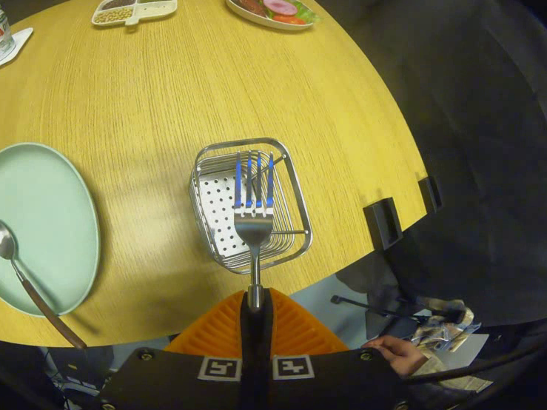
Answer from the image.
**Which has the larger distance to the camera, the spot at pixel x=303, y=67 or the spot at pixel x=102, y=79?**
That's the spot at pixel x=303, y=67.

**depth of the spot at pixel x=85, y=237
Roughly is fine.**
I'd say 0.18 metres.

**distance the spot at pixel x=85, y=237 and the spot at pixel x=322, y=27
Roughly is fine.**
Roughly 0.68 metres.

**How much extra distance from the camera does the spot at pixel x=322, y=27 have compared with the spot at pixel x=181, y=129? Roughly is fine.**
The spot at pixel x=322, y=27 is farther by 0.17 metres.

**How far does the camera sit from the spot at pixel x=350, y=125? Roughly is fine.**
About 0.38 metres from the camera.

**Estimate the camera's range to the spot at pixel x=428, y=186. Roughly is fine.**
Looks like 0.42 metres.

